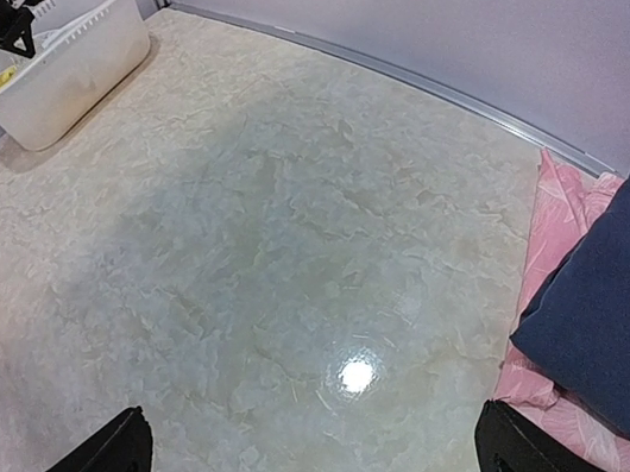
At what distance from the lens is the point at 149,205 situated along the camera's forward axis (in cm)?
45.0

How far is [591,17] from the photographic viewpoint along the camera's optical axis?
0.950 ft

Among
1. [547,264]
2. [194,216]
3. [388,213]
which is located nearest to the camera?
[547,264]

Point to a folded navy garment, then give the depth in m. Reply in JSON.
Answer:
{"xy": [617, 310], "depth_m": 0.251}

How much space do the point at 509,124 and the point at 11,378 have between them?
65.8cm

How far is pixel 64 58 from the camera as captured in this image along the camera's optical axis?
47.2cm

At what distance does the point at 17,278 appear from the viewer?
1.402 ft

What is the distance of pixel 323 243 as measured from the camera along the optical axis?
15.29 inches

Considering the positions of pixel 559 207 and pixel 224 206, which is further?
pixel 224 206

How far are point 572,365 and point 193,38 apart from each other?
724 millimetres

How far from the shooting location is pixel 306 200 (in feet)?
1.372

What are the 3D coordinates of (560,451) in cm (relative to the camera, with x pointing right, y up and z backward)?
(5.0, -4.4, -6.5)

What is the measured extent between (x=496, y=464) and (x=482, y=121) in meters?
0.434

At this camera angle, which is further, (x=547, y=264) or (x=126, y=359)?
(x=126, y=359)

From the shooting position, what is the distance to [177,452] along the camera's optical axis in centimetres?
30.2

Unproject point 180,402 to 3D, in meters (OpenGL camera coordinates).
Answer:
(-0.119, -0.148, -0.326)

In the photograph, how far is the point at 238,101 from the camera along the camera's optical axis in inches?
20.50

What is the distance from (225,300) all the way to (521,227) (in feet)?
0.967
